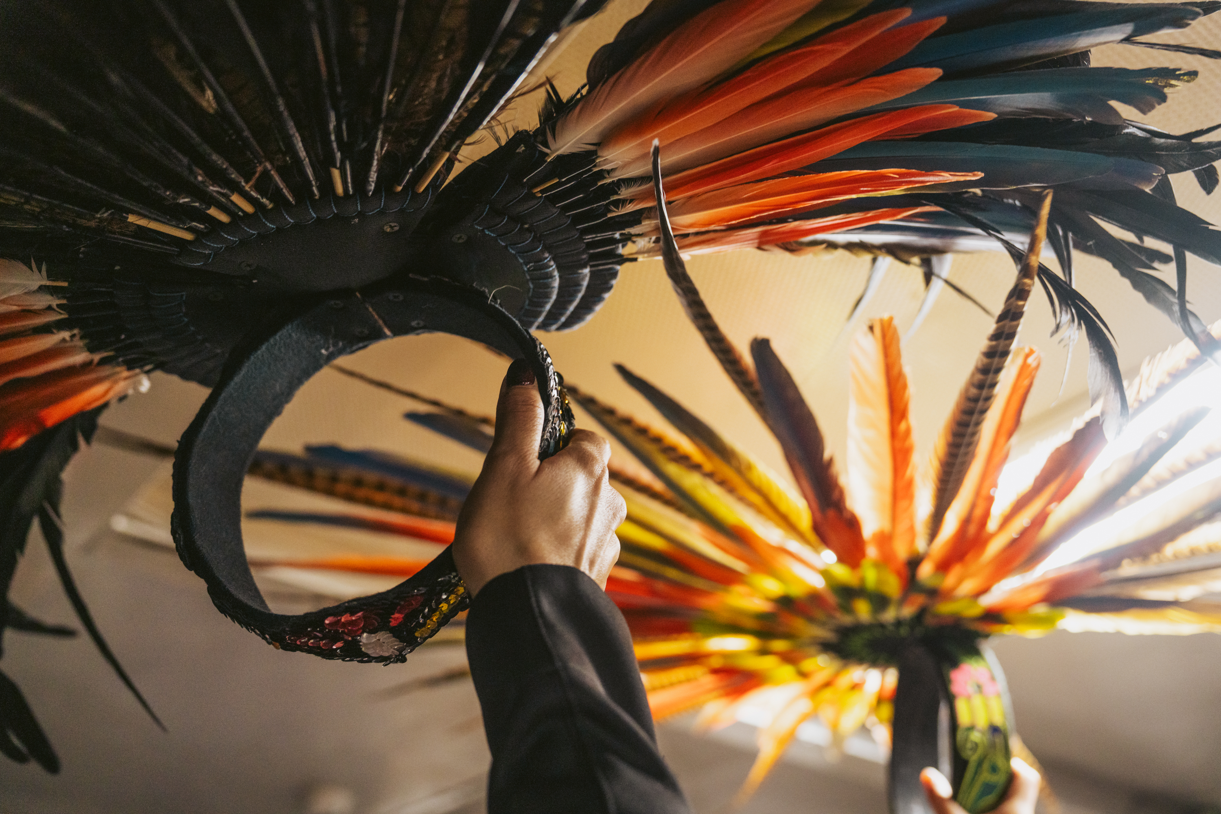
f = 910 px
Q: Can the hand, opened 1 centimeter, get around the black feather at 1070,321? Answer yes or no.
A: No
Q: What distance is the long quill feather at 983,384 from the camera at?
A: About 58.8 centimeters
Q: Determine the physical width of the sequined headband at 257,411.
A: About 17.4 centimeters
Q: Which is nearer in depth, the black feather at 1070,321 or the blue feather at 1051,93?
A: The blue feather
